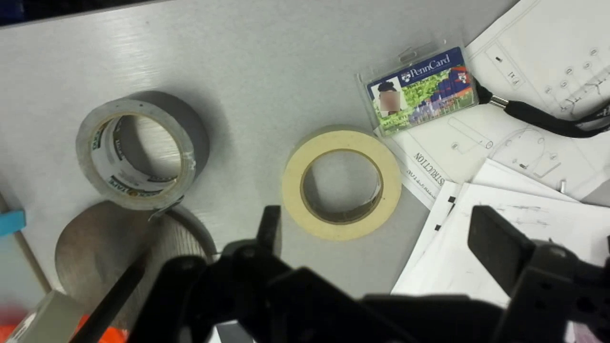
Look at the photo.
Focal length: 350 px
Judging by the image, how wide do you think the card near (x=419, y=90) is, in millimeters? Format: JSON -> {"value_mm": 56}
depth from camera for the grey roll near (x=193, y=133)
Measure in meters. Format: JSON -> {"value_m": 0.311}
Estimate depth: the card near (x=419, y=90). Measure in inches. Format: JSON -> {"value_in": 12.6}
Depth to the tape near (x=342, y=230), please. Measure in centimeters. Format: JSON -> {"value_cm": 36.4}
